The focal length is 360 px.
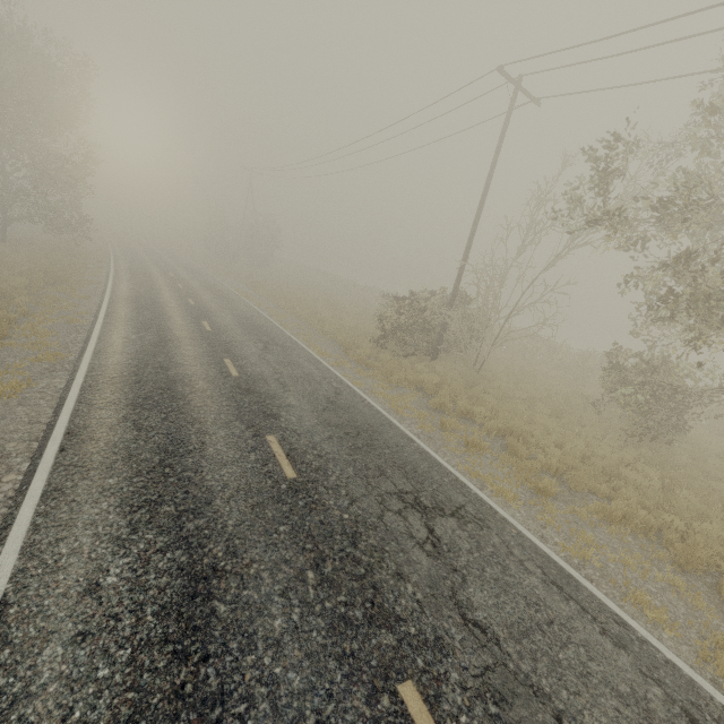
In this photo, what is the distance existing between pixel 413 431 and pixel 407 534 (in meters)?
4.29

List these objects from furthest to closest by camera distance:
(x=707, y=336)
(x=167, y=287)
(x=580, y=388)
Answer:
(x=167, y=287) > (x=580, y=388) > (x=707, y=336)

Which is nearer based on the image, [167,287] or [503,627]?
[503,627]

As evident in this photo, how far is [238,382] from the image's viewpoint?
396 inches

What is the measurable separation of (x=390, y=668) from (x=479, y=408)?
27.7ft

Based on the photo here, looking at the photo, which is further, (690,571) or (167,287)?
(167,287)

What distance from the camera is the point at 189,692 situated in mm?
3266

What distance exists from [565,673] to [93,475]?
6936 mm

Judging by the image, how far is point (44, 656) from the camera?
11.0 feet

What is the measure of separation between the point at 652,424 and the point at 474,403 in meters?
5.05

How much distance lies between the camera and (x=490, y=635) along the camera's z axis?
4.34 metres

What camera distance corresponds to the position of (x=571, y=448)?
410 inches

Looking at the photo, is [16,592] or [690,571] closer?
[16,592]

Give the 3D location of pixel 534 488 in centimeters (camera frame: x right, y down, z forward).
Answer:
(389, 284, 816)

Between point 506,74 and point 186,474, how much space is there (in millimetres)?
17353

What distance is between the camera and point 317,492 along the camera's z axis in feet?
20.4

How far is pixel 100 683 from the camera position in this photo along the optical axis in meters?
3.23

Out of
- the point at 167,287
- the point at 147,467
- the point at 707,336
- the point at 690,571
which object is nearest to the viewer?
the point at 147,467

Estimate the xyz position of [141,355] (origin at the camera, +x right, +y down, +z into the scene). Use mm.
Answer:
(-6520, -184, 10727)

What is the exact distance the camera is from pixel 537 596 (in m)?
5.09

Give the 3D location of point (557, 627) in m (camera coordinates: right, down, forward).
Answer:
(2.52, 3.43, 4.68)

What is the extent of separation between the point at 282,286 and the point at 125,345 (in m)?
22.4
